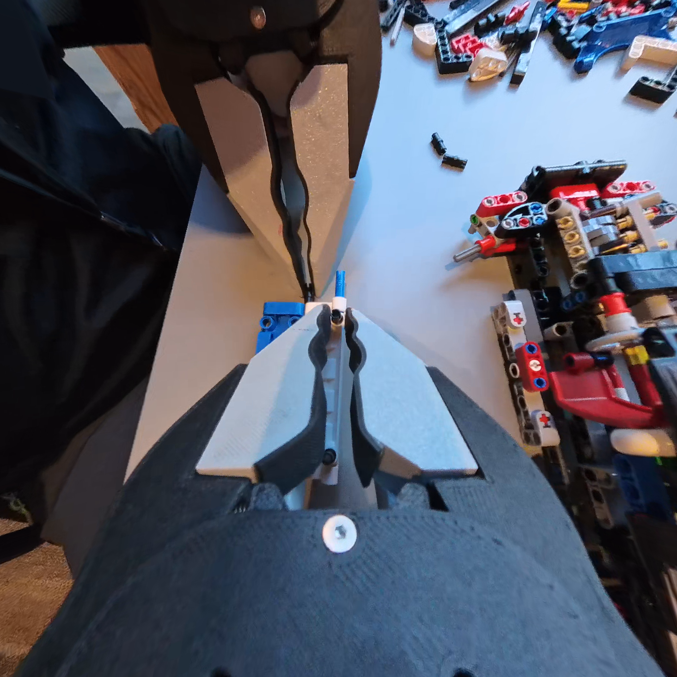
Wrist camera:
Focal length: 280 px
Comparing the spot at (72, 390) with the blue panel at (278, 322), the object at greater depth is the spot at (72, 390).
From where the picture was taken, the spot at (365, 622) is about forty millimetres away.
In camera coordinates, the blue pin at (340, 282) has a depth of one hundred fifty-eight millimetres.
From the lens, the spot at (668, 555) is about seventy-eight millimetres away.
